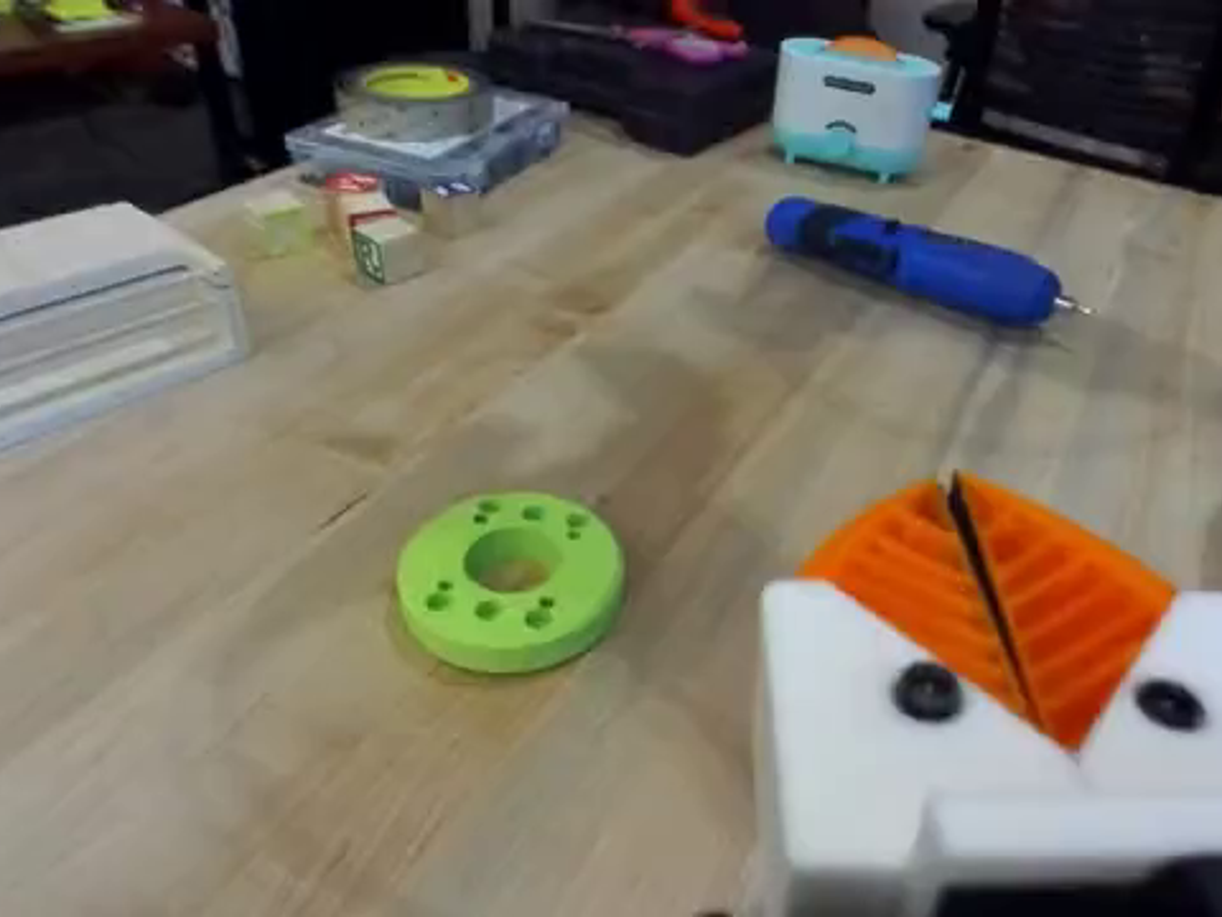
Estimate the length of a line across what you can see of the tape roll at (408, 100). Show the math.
True span ≈ 10.8 cm
Edges: (339, 101), (492, 101)
Span in pixels = 492 − 339 = 153 px
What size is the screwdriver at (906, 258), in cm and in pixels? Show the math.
True span ≈ 23.3 cm
Edges: (767, 217), (1089, 312)
Span in pixels = √((1089 − 767)² + (312 − 217)²) = 336 px
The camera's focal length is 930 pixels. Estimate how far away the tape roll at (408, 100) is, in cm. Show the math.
Depth = focal length × true span ÷ span in pixels = 930 × 10.8 ÷ 153 = 65.6 cm
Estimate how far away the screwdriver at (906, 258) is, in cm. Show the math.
Depth = focal length × true span ÷ span in pixels = 930 × 23.3 ÷ 336 = 64.5 cm
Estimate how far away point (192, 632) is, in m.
0.35
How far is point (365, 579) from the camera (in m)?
0.38
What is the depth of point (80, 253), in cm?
46.6
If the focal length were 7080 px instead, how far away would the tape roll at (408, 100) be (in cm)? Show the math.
Depth = focal length × true span ÷ span in pixels = 7080 × 10.8 ÷ 153 = 499.8 cm
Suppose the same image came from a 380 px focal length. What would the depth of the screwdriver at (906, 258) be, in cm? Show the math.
Depth = focal length × true span ÷ span in pixels = 380 × 23.3 ÷ 336 = 26.4 cm
